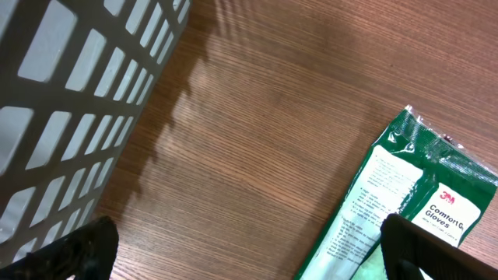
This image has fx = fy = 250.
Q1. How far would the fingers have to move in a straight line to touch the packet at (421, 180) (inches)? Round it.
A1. 9 inches

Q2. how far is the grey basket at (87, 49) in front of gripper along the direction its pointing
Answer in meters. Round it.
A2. 0.04 meters

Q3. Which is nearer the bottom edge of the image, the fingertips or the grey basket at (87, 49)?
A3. the fingertips

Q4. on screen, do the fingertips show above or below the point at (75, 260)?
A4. above

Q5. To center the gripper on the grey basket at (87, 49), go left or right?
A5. left

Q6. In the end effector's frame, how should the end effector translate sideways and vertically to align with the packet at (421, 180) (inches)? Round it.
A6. 7 inches right, 3 inches down

